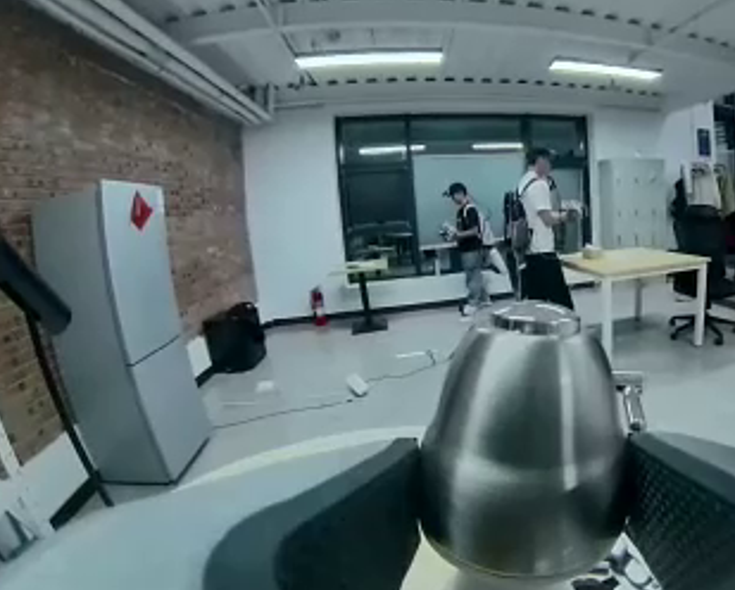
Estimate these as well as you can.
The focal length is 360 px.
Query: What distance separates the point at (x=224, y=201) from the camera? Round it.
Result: ~381 cm
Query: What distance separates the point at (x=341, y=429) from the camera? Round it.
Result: ~216 cm
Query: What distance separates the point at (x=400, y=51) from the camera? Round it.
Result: ~243 cm
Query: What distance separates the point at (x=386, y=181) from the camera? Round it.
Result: ~436 cm
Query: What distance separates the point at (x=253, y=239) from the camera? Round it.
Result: ~444 cm
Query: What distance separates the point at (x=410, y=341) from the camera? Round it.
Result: ~337 cm
